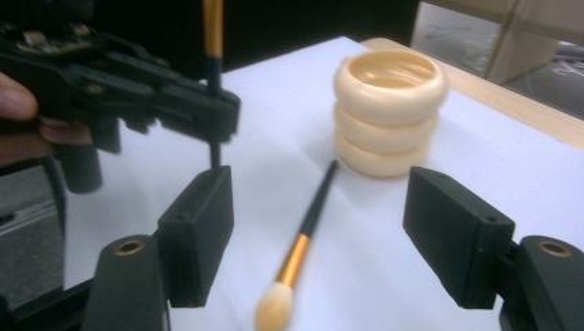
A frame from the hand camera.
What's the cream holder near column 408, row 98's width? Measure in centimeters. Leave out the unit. 9.2
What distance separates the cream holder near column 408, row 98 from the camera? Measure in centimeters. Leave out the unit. 24.3
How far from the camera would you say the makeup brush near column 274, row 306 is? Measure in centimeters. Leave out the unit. 20.5
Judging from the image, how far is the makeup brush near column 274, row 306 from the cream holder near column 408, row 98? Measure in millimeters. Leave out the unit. 189
